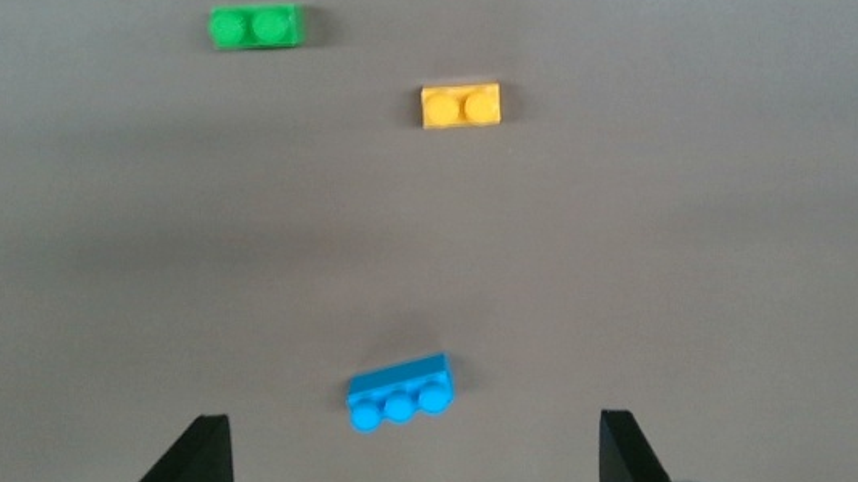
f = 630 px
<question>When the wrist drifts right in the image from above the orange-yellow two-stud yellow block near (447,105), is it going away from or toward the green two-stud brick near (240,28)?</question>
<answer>Away from.</answer>
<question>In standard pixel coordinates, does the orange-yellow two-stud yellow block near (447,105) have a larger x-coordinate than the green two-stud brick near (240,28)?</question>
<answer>Yes.</answer>
